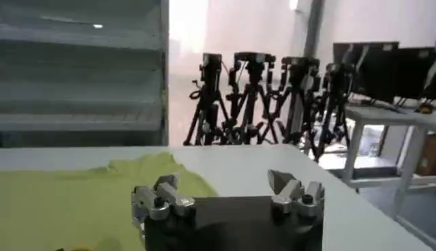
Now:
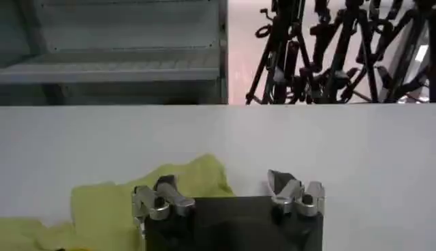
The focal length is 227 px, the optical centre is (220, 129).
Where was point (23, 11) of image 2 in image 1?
out of view
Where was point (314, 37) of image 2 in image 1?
[230, 101]
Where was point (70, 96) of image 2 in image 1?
[11, 145]
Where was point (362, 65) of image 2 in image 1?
[266, 120]
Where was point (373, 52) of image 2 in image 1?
[272, 112]
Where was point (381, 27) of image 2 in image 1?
[275, 96]
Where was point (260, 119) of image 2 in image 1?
[183, 153]
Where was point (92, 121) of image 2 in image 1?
[76, 156]
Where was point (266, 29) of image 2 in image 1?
[198, 93]
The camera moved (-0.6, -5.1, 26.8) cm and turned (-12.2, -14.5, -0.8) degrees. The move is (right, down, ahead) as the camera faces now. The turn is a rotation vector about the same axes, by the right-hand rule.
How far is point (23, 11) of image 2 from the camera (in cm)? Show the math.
Match in image 1: out of view, so can't triangulate
Depth by eye ≈ 104.5 cm
